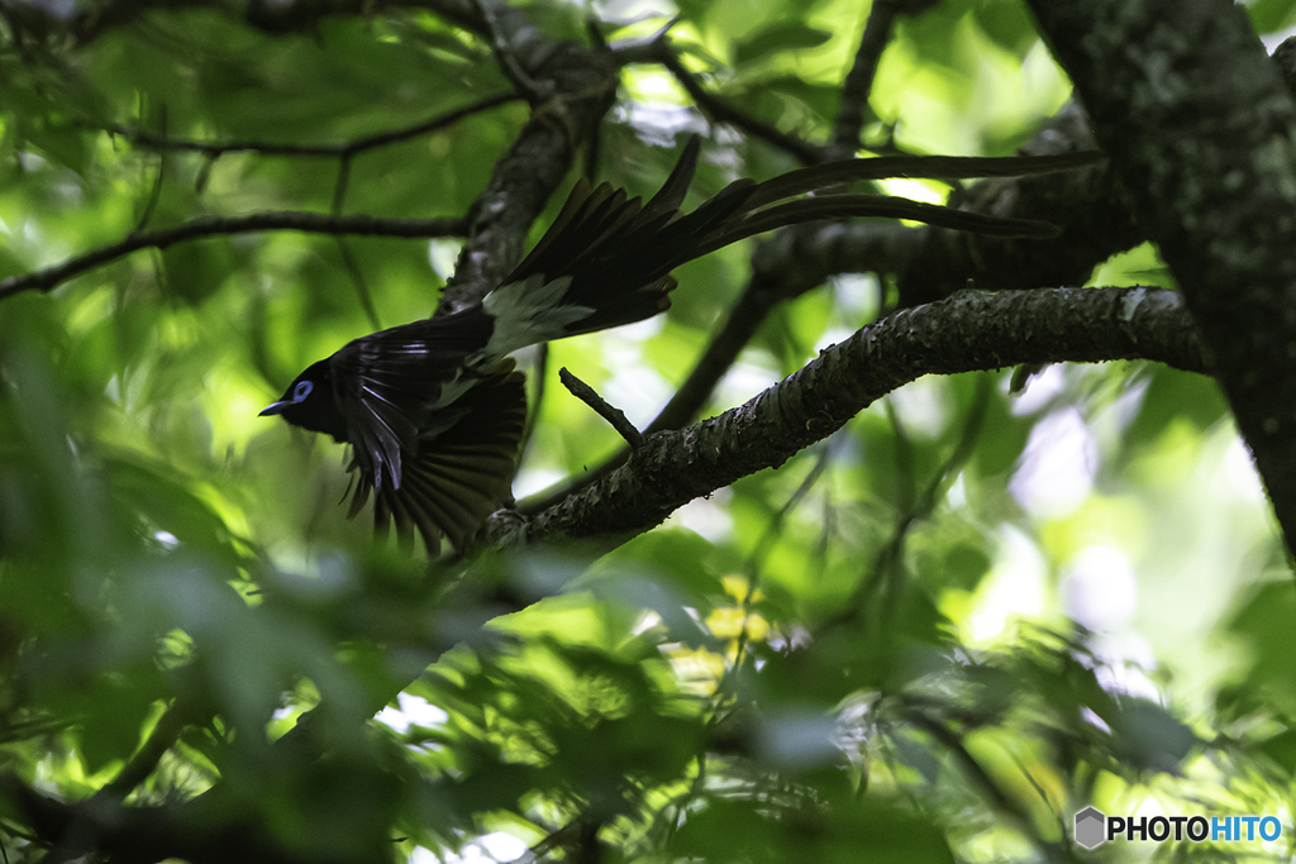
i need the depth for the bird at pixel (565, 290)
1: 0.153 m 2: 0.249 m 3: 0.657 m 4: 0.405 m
3

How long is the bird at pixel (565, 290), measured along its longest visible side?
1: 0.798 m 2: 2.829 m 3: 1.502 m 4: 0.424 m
4

